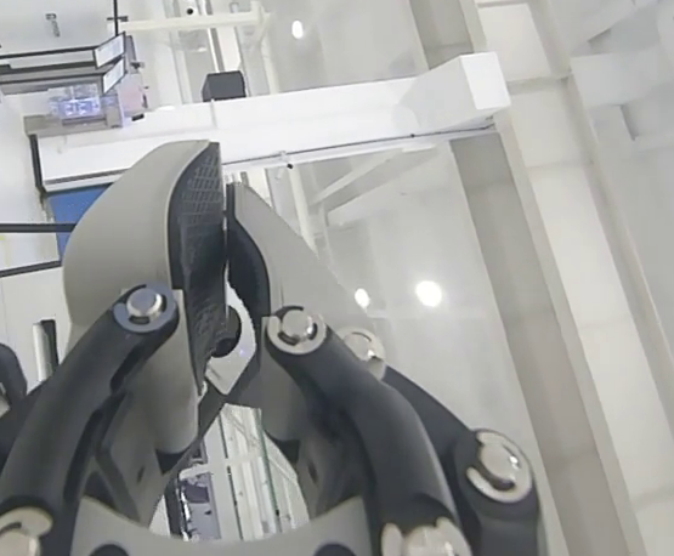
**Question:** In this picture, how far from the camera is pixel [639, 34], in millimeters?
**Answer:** 3396 millimeters

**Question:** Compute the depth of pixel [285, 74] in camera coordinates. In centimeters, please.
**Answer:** 576.5 centimeters

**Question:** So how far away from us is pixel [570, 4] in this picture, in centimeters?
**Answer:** 373.3 centimeters

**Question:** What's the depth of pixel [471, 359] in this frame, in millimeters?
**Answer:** 4919 millimeters

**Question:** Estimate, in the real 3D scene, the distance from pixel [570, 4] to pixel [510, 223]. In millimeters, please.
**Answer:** 1575 millimeters

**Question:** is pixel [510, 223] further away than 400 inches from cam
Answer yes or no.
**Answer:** no

